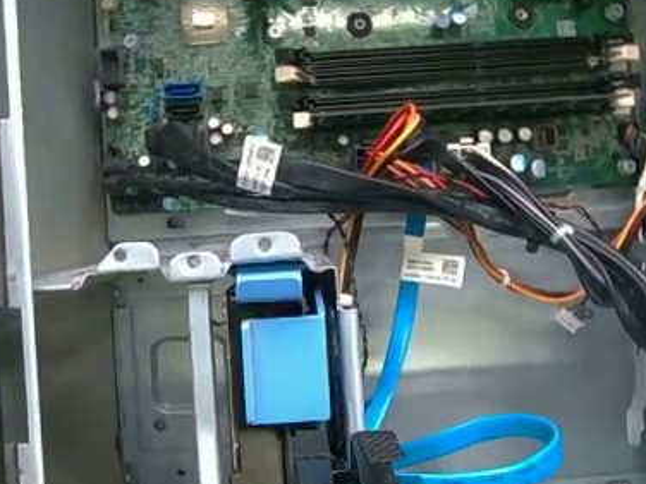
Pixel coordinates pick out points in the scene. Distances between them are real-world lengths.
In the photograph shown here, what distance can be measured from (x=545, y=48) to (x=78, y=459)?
25.9 cm

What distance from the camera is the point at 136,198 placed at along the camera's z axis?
0.987 ft

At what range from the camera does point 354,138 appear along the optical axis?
0.305 meters

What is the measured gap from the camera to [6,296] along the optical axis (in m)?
0.158

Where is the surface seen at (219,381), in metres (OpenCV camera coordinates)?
(-0.027, 0.036, 0.178)

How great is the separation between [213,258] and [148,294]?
16.4cm

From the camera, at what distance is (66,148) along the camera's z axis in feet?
0.811

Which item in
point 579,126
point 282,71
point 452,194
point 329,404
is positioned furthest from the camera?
point 579,126

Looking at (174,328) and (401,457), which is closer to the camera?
(401,457)

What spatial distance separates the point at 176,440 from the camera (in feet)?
1.065

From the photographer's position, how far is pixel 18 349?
0.520 feet

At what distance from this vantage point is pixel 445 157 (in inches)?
10.59

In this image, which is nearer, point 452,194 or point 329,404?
point 329,404

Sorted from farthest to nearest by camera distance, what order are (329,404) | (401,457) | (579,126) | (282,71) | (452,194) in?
1. (579,126)
2. (282,71)
3. (452,194)
4. (329,404)
5. (401,457)

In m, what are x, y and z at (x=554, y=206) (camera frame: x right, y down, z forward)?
(0.106, -0.017, 0.317)

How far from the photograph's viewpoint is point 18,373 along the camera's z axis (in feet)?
0.520

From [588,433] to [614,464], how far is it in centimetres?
1.9

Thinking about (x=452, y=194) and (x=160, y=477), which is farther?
(x=160, y=477)

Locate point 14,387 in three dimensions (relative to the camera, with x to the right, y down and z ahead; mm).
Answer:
(-72, 34, 158)

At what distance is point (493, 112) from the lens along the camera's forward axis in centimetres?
30.3

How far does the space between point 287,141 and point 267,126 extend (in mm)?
12

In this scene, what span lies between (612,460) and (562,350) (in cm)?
5.8

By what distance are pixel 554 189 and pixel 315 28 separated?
133 millimetres
